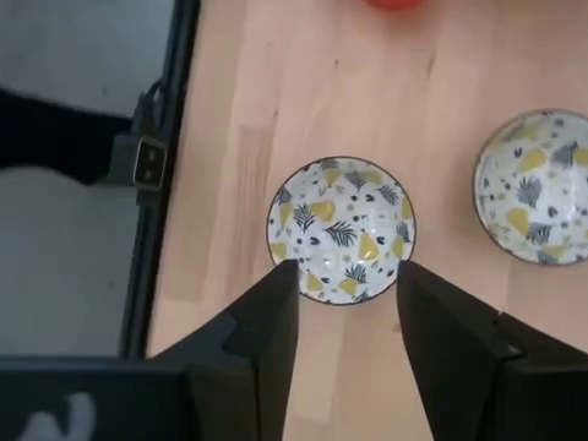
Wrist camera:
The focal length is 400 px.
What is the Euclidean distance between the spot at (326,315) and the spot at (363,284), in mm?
Roughly 66 mm.
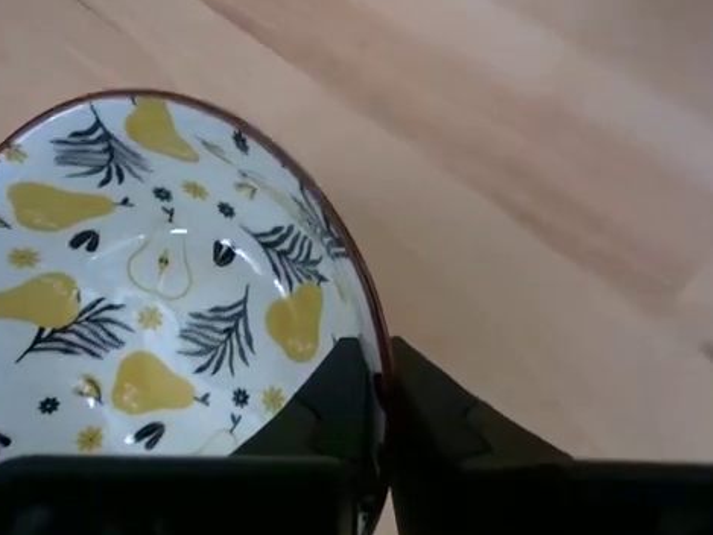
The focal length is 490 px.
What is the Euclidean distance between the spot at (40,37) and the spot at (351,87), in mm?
Roughly 141 mm.
